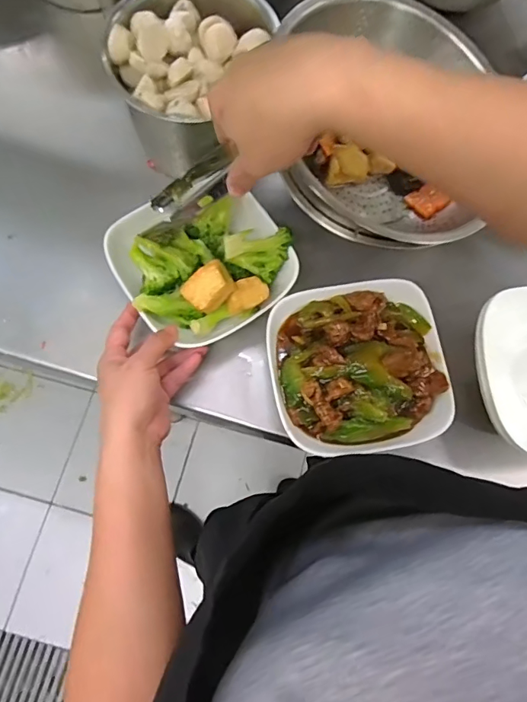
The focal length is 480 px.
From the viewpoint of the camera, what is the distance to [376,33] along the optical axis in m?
0.41

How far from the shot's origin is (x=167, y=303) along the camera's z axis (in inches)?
16.75

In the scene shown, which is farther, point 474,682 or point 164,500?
point 164,500

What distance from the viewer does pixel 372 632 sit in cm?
19.5

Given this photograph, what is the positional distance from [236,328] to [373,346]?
125mm

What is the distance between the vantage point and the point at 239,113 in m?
0.27

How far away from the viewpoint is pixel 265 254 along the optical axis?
1.417ft

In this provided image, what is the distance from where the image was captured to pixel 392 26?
406mm

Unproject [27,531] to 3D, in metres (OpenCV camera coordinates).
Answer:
(-0.611, 0.468, 1.232)

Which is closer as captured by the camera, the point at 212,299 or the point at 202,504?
the point at 212,299

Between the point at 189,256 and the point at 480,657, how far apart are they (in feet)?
1.15

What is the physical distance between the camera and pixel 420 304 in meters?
0.43

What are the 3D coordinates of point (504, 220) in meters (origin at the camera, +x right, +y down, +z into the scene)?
(0.123, -0.067, 0.244)

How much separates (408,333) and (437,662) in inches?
11.57

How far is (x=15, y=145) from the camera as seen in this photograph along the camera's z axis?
546mm

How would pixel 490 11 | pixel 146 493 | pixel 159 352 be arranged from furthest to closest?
pixel 490 11 > pixel 159 352 > pixel 146 493

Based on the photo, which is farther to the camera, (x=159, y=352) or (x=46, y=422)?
(x=46, y=422)

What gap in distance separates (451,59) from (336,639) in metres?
0.48

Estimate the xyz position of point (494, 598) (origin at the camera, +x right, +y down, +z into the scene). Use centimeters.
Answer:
(9.0, 9.6, 18.6)

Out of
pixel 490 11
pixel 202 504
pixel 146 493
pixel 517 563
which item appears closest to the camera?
pixel 517 563

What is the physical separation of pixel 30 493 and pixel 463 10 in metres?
1.36

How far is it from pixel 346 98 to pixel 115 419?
10.30 inches

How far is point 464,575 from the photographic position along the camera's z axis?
201 millimetres
